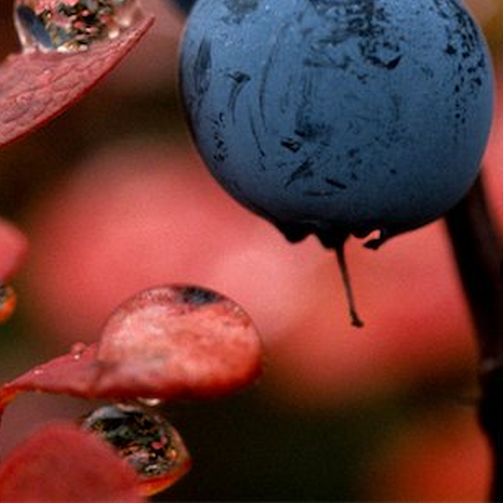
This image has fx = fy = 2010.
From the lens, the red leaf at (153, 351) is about 0.05 metres away.
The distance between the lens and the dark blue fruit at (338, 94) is 0.06 metres.
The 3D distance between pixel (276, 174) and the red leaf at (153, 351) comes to 0.01 metres.
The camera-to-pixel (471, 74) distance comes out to 0.06 metres.
